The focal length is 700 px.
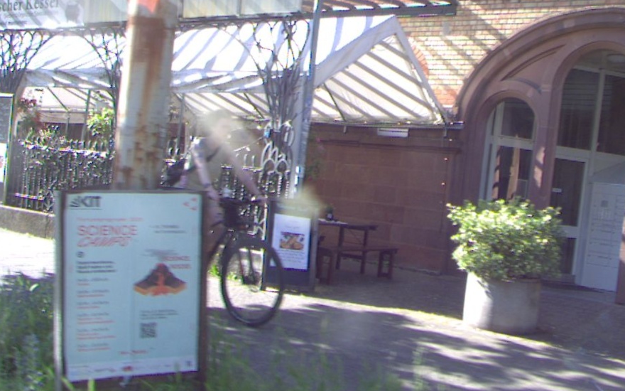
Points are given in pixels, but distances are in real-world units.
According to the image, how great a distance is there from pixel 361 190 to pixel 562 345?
6.25 meters

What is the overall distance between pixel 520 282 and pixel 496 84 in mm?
5146

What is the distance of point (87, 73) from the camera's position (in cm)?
1077

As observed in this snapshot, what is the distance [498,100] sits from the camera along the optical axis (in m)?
11.0

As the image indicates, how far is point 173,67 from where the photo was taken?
140 inches

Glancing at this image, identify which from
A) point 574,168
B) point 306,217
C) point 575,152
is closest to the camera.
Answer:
point 306,217

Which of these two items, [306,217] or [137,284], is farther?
[306,217]

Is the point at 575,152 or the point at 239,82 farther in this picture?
the point at 575,152

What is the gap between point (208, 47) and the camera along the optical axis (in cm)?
1067

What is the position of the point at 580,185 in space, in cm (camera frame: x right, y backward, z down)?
(553, -1397, -21)

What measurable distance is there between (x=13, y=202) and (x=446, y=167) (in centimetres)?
693

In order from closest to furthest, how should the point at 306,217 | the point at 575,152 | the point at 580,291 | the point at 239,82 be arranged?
the point at 306,217, the point at 239,82, the point at 580,291, the point at 575,152

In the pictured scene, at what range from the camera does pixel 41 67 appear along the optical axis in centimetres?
1190

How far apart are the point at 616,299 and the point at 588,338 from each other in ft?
10.5

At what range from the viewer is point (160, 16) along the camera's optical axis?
11.3 feet

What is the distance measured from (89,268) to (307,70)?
567 centimetres

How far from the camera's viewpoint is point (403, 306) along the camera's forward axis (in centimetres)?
769

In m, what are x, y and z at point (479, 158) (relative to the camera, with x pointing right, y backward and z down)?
(2.72, -11.21, -0.59)

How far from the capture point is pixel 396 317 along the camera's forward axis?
691cm

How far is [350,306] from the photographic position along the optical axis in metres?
7.26

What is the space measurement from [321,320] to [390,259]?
144 inches

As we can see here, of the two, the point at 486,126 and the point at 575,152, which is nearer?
the point at 486,126

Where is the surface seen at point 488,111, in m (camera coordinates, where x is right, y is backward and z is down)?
(2.87, -11.17, -1.31)
